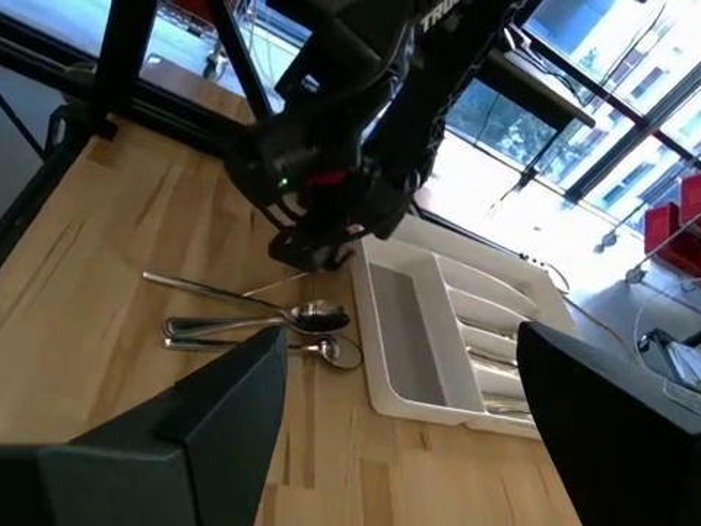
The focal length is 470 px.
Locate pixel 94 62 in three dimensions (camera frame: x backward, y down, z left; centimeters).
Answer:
(-57.3, -24.1, 30.7)

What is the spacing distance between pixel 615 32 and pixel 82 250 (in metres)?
4.05

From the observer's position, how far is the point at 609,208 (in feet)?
13.05

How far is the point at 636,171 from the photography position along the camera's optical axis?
3794 mm

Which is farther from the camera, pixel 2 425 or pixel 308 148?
pixel 308 148

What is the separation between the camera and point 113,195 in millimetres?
481

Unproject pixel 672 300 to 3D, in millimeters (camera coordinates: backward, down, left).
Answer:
(-3709, 300, -2593)

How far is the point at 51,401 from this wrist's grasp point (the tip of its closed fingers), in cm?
31.9

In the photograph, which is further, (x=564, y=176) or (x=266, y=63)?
(x=564, y=176)

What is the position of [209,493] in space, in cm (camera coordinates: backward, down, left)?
(-6.4, 3.1, 1.9)

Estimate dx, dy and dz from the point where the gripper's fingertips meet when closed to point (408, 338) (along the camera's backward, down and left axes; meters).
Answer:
(-0.454, 0.071, -0.055)

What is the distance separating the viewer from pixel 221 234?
0.52 metres

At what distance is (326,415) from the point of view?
43.4 centimetres

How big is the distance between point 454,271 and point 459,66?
11.54 inches

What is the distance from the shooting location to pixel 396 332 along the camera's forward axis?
558mm

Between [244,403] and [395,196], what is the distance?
0.41 metres

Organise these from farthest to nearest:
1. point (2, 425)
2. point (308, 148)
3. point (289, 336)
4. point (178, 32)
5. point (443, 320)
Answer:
point (178, 32) > point (443, 320) > point (289, 336) > point (308, 148) > point (2, 425)

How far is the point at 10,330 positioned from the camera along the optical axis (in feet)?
1.13

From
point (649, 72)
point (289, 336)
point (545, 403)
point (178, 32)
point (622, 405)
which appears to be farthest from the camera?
point (649, 72)

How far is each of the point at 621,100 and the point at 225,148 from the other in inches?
153.96

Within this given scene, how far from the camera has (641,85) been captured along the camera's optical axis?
3525 mm

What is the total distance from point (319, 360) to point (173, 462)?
0.43 meters

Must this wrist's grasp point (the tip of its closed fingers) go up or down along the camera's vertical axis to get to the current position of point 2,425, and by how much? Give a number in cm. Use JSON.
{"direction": "down", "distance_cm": 8.5}

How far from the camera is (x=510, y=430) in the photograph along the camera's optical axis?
52.5 centimetres

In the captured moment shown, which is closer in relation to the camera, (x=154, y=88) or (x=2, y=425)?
(x=2, y=425)

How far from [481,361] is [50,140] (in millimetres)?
526

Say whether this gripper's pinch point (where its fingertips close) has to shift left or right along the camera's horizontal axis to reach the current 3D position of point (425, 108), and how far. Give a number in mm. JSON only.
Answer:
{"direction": "right", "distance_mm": 59}
